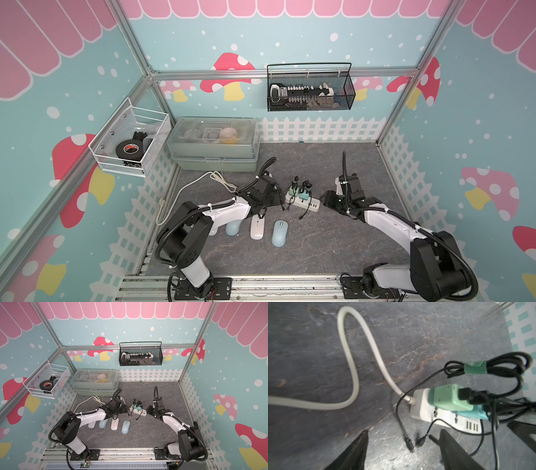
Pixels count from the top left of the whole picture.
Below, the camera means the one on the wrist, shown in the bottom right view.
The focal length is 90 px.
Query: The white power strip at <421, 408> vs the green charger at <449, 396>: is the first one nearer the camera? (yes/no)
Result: no
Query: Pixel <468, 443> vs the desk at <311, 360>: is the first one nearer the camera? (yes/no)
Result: no
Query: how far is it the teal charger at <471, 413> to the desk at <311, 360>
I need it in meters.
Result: 0.227 m
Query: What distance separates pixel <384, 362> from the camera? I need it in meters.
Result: 0.160 m
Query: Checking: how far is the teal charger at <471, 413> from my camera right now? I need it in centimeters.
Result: 13.5 cm
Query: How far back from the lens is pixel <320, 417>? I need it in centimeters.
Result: 11.6 cm
